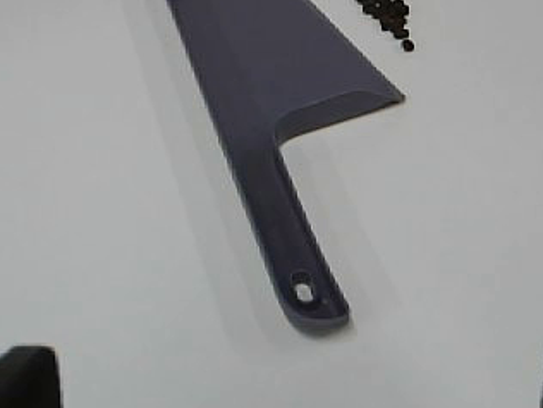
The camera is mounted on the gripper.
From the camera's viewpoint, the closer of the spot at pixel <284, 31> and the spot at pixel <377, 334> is the spot at pixel <377, 334>.
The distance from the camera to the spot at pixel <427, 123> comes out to 51 cm.
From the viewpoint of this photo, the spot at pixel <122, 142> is 53 cm away.
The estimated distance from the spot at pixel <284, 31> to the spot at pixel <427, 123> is 13 cm.
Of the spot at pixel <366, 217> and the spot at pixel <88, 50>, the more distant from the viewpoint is the spot at pixel <88, 50>.
